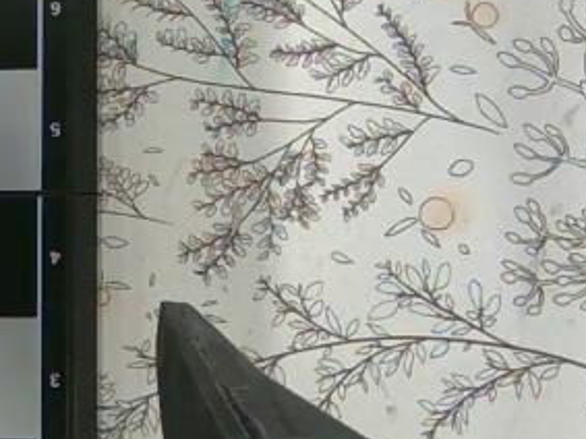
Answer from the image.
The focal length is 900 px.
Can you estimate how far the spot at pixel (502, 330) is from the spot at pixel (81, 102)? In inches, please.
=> 5in
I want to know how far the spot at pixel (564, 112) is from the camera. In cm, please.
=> 26cm
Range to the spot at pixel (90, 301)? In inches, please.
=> 9in
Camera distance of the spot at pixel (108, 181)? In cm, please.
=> 24cm
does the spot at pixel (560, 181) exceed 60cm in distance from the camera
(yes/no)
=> no
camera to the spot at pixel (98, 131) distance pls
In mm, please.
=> 244mm
